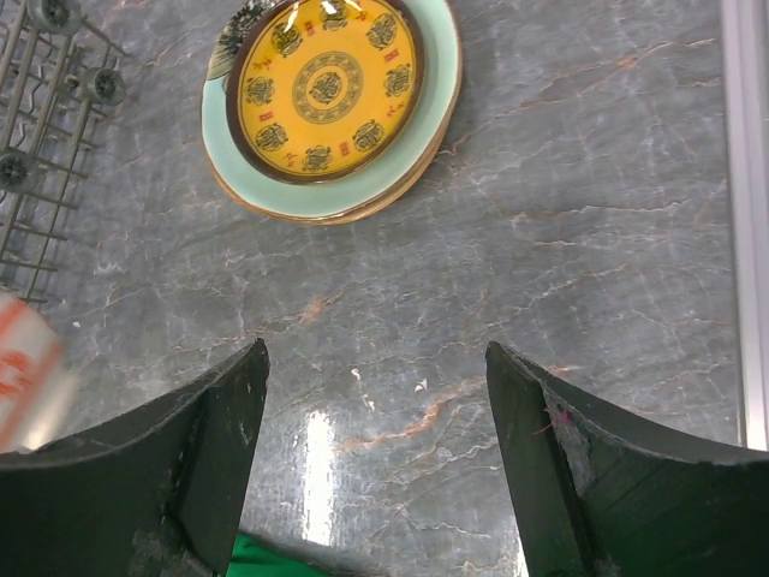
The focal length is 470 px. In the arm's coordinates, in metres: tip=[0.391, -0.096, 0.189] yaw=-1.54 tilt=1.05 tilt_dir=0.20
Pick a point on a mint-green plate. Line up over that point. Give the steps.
Mint-green plate: at (325, 201)
Going straight down, the gripper lands at: (451, 360)
Gap right in the picture: about -0.078 m
Gap up in the picture: about 0.106 m
Picture right, in the arm's axes = (cos(yaw), sin(yaw)) = (cos(-1.54), sin(-1.54)) = (0.031, -1.000)
Picture up, in the arm's axes = (-sin(yaw), cos(yaw)) = (1.000, 0.031)
Move = gap right * picture right + gap up * picture up = -0.078 * (0.031, -1.000) + 0.106 * (1.000, 0.031) = (0.104, 0.081) m
New position = tip + move = (0.391, -0.096) + (0.104, 0.081) = (0.495, -0.015) m
Length of the move = sqrt(0.104^2 + 0.081^2) = 0.132 m
Lined up already (within 0.02 m)? 0.132 >= 0.02, so no
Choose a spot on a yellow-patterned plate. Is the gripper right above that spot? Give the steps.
Yellow-patterned plate: at (325, 83)
Going straight down, the gripper lands at: (451, 360)
Gap right in the picture: about -0.081 m
Gap up in the picture: about 0.198 m
Picture right, in the arm's axes = (cos(yaw), sin(yaw)) = (cos(-1.54), sin(-1.54)) = (0.031, -1.000)
Picture up, in the arm's axes = (-sin(yaw), cos(yaw)) = (1.000, 0.031)
Move = gap right * picture right + gap up * picture up = -0.081 * (0.031, -1.000) + 0.198 * (1.000, 0.031) = (0.195, 0.087) m
New position = tip + move = (0.391, -0.096) + (0.195, 0.087) = (0.586, -0.009) m
Length of the move = sqrt(0.195^2 + 0.087^2) = 0.214 m
Lined up (within 0.02 m)? 0.214 >= 0.02, so no
